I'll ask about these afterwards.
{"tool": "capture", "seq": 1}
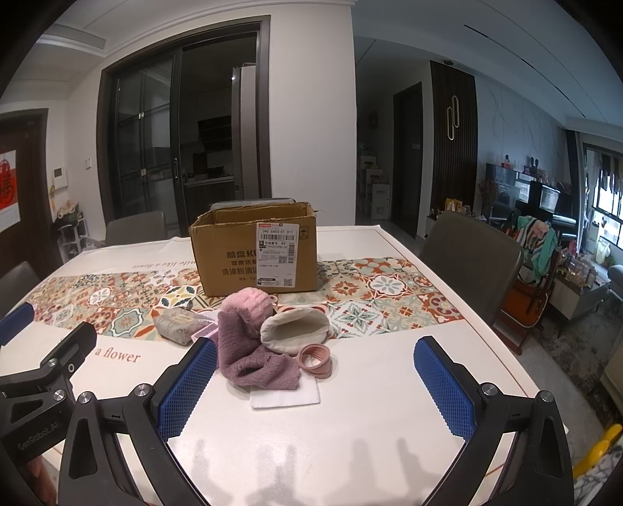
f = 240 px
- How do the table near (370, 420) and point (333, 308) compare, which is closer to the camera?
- The table near (370, 420)
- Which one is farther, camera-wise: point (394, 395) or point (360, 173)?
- Point (360, 173)
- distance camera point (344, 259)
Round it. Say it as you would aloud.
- Sixty-one centimetres
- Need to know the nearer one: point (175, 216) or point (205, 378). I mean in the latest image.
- Point (205, 378)
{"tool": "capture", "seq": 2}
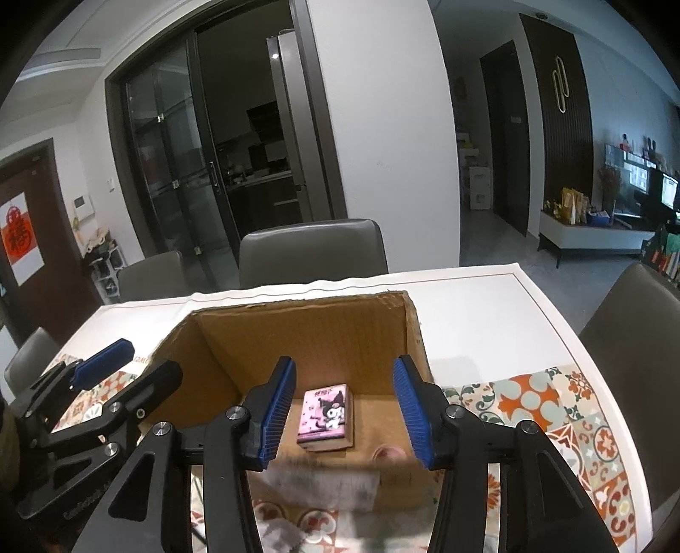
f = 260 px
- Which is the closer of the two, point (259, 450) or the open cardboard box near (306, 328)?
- Point (259, 450)
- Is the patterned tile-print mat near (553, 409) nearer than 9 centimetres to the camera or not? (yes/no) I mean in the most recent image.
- No
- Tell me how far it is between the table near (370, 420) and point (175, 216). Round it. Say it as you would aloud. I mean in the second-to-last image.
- One hundred ninety-seven centimetres
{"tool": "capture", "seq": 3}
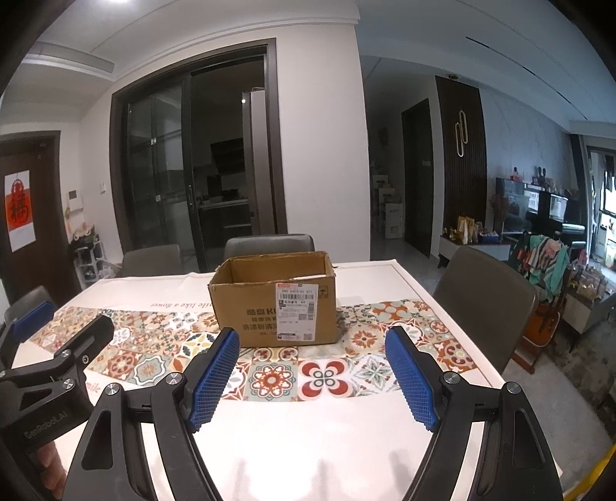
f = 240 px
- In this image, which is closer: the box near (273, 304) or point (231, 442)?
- Point (231, 442)
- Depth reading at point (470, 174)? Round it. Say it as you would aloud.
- Two hundred thirteen centimetres
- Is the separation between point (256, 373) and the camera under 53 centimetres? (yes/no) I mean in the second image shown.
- Yes
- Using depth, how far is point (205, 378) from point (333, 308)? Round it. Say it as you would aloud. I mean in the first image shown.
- Thirty-four centimetres
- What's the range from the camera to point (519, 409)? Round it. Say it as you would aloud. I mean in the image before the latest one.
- Twenty-three centimetres
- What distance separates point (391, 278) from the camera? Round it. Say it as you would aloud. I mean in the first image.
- Fifty-one centimetres
